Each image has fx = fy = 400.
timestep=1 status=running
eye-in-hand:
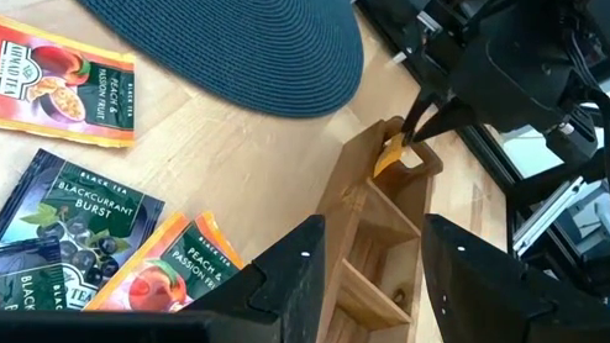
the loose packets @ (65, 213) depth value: 19.7 cm.
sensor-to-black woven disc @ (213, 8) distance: 33.1 cm.
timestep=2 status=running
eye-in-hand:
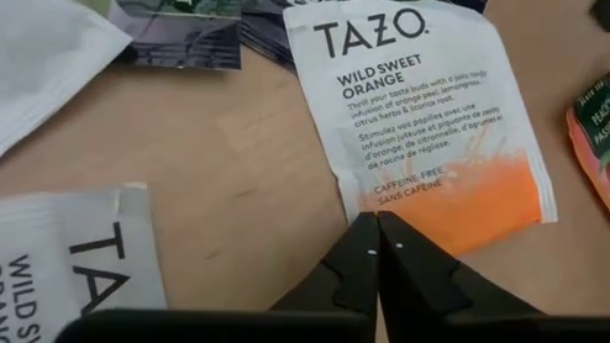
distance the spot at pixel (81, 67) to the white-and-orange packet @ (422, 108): 8.4 cm.
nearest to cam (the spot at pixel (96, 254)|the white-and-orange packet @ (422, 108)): The spot at pixel (96, 254).
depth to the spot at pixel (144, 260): 8.4 cm.
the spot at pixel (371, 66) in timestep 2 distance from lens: 11.2 cm.
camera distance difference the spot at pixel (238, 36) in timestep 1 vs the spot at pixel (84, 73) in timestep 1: 10.5 cm.
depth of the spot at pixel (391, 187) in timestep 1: 38.0 cm.
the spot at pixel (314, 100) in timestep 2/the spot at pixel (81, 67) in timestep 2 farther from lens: The spot at pixel (314, 100) in timestep 2.
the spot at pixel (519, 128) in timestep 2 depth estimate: 11.6 cm.
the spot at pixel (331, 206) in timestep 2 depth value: 10.3 cm.
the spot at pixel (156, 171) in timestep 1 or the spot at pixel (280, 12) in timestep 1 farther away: The spot at pixel (280, 12) in timestep 1.
